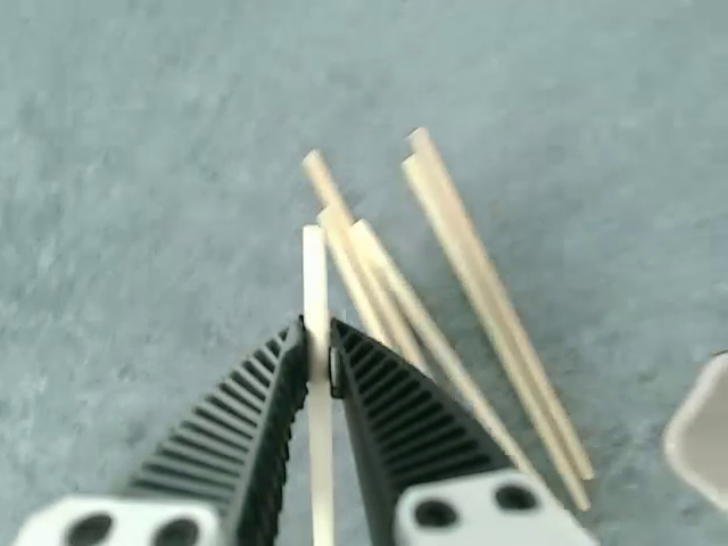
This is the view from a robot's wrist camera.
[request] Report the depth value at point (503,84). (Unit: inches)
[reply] 11.0 in
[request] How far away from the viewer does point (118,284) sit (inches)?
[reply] 9.7 in
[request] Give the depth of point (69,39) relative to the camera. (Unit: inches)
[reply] 10.2 in
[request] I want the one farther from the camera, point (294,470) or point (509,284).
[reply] Point (509,284)
